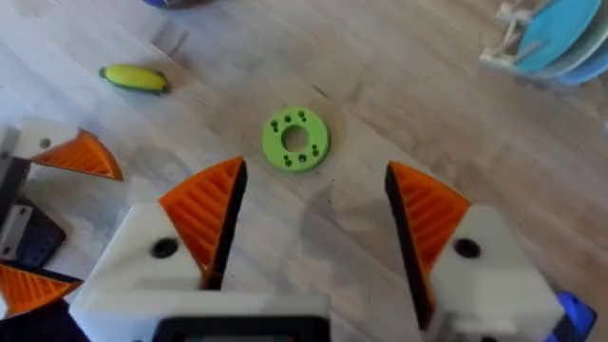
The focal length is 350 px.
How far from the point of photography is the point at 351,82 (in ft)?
1.615

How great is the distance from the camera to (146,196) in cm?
49.4

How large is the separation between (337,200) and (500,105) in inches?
10.06

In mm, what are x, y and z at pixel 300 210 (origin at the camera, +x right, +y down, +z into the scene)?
(-10, 60, 475)

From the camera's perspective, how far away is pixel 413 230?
0.591 feet

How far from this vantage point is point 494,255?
0.159 meters

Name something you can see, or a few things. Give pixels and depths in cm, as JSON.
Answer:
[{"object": "green holed disc", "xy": [295, 140], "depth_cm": 48.3}, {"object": "small yellow toy vegetable", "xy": [135, 78], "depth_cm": 48.6}]

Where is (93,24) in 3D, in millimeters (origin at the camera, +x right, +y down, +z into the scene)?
(-330, -219, 535)

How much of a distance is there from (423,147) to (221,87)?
29.7 cm

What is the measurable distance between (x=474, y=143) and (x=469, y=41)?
0.481 ft

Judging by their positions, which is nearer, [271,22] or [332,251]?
[332,251]

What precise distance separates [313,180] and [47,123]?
0.990ft

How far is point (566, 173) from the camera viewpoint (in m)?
0.454

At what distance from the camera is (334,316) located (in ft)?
1.500

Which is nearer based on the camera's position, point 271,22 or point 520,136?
point 520,136

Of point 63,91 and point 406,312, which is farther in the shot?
point 63,91

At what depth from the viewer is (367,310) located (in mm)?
455

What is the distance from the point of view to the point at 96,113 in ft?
1.688
